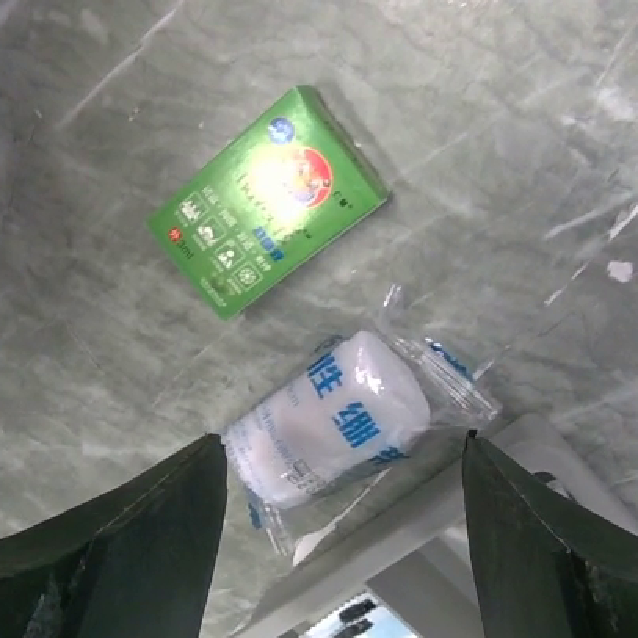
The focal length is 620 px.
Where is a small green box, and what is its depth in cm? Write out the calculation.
Pixel: (292, 184)
Opposite edges: (179, 265), (348, 138)
Apparent size = √((348 - 179)² + (265 - 138)²) = 211 px
Real size ≈ 5.8 cm
Depth = focal length · real size / apparent size = 620 · 5.8 / 211 = 17.0 cm
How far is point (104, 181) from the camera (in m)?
0.182
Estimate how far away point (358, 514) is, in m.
0.216
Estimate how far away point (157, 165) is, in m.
0.178
